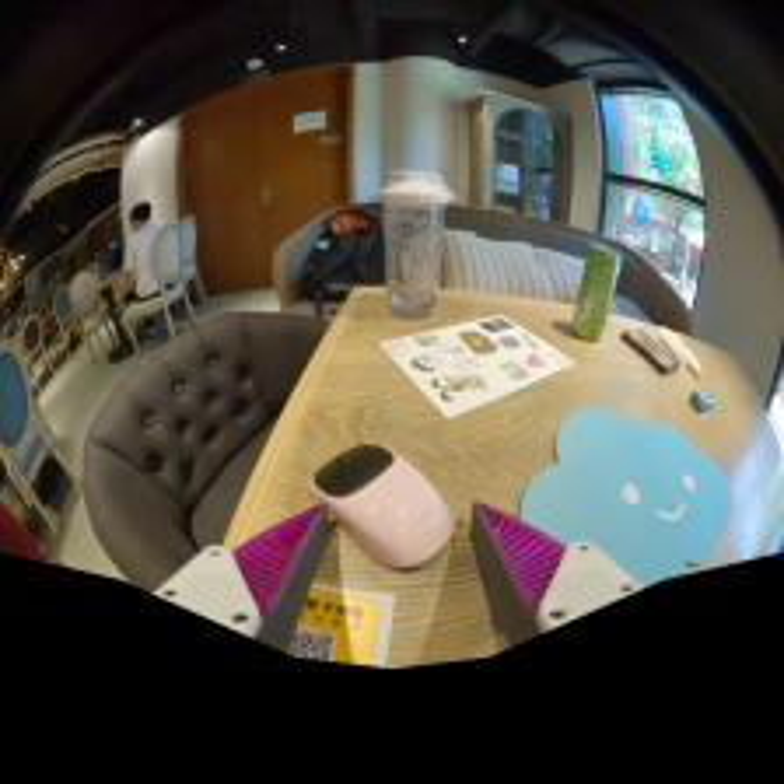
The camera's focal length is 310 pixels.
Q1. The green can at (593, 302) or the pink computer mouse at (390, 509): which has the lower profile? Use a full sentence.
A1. The one that's less tall is the pink computer mouse.

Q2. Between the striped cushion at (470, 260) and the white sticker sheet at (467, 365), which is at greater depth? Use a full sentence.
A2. Between the striped cushion at (470, 260) and the white sticker sheet at (467, 365), the one lying at greater depth is the striped cushion.

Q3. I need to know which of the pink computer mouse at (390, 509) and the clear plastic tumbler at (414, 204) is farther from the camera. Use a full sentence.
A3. Of the pair the pink computer mouse at (390, 509) and the clear plastic tumbler at (414, 204), the one farther out is the clear plastic tumbler.

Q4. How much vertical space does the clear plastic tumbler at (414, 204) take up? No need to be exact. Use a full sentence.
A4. The clear plastic tumbler at (414, 204) stands 199 millimeters high.

